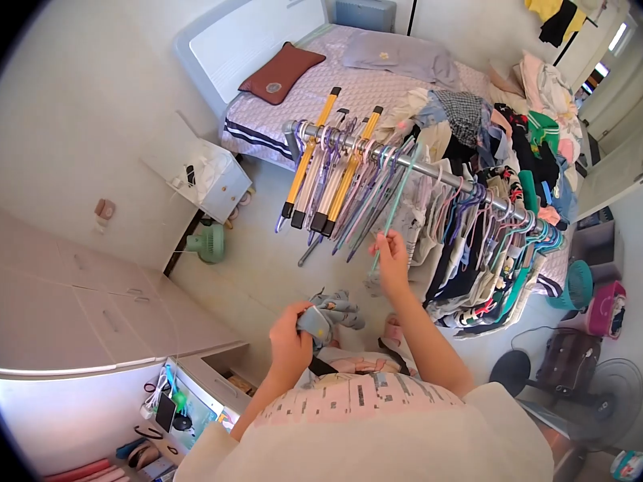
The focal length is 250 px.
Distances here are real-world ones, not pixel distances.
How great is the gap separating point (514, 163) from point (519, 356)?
1.160 m

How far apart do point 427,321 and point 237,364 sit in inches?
46.50

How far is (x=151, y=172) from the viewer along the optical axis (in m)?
0.960

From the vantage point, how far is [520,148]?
2.475 ft

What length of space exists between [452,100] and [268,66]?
0.946 meters

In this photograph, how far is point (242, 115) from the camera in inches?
42.27

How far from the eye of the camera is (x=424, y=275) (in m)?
0.572

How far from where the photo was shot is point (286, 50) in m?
1.083

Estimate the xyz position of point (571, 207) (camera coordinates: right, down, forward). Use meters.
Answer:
(1.271, -0.181, 0.760)

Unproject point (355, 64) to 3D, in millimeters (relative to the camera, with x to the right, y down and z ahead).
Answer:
(164, -952, 1069)

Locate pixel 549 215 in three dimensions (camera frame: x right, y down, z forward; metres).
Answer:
(1.007, -0.119, 0.744)

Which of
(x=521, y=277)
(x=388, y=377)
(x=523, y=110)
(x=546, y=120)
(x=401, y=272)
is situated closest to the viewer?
(x=388, y=377)

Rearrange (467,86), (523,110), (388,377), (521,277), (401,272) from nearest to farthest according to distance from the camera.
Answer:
(388,377) → (401,272) → (521,277) → (523,110) → (467,86)

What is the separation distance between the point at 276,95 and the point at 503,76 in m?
1.187

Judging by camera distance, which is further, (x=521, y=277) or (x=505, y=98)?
(x=505, y=98)

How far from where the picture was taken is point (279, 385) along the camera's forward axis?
334 millimetres

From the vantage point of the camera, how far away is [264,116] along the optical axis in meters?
1.057

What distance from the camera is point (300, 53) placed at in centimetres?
109.4

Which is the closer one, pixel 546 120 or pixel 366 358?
pixel 366 358

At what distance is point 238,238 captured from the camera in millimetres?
1459

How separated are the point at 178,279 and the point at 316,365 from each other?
130.4 centimetres

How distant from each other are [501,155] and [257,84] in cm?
117.9
